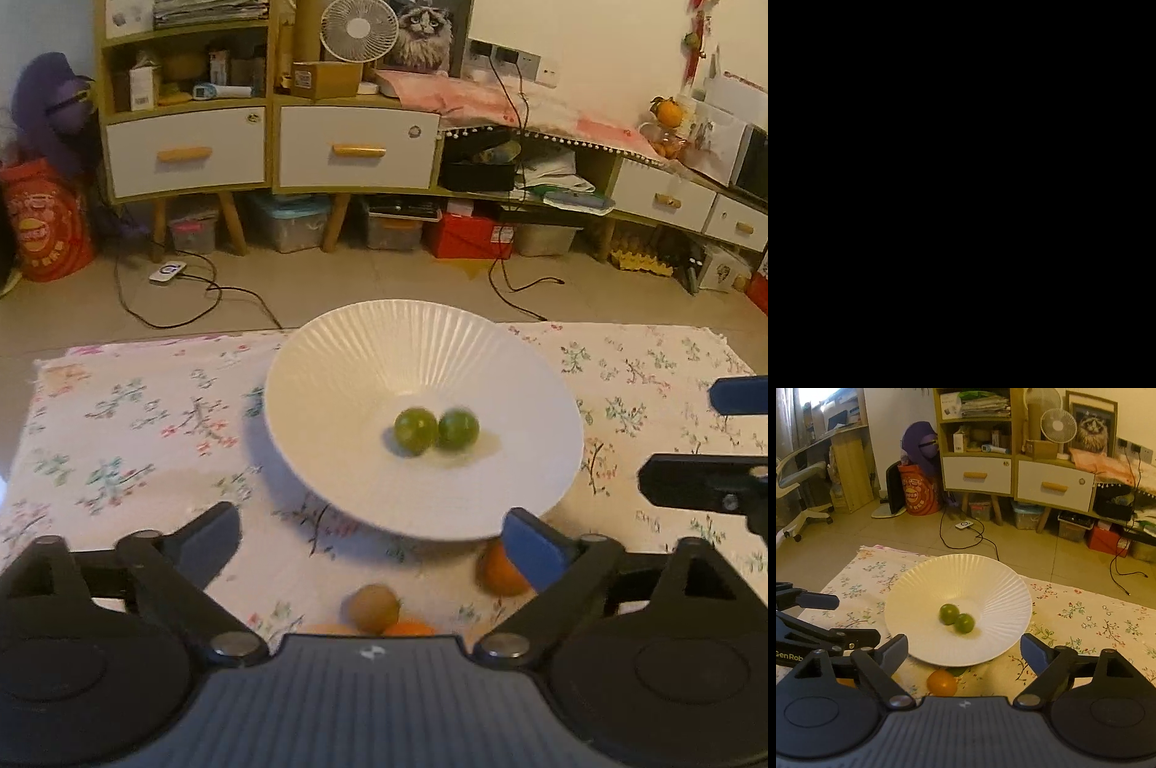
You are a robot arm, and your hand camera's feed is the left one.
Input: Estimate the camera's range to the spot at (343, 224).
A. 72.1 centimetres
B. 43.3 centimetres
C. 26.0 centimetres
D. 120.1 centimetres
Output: D
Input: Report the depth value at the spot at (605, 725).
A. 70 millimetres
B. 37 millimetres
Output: B
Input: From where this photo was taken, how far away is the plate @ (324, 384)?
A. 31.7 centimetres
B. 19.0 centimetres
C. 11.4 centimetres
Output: A
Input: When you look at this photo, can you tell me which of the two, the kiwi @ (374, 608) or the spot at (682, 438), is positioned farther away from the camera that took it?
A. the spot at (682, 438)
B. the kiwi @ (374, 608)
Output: A
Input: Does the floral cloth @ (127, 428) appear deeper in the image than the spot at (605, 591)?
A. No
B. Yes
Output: B
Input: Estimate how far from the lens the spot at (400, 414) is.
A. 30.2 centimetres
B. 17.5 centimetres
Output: A
